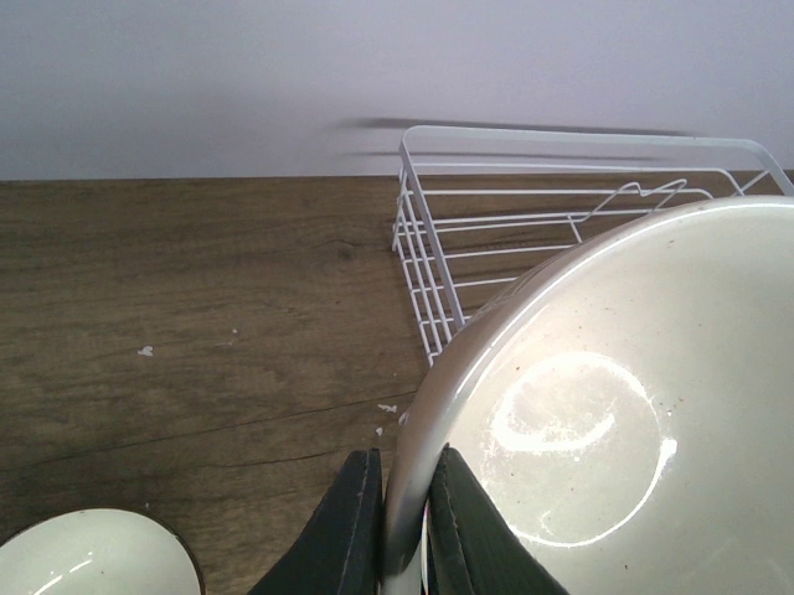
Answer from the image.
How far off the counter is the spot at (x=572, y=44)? 16.2 centimeters.
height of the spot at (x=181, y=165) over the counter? 1.5 centimeters.
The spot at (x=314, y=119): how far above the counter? 7.1 centimeters.
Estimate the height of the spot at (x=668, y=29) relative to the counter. 18.6 centimeters.
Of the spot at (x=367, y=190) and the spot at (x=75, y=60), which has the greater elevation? The spot at (x=75, y=60).
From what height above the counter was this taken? 36.4 centimeters.
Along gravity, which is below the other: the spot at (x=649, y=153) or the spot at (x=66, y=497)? The spot at (x=66, y=497).
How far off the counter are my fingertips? 26.7 centimeters.
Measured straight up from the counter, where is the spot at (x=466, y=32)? 16.3 centimeters.
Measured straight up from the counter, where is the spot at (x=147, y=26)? 14.6 centimeters.
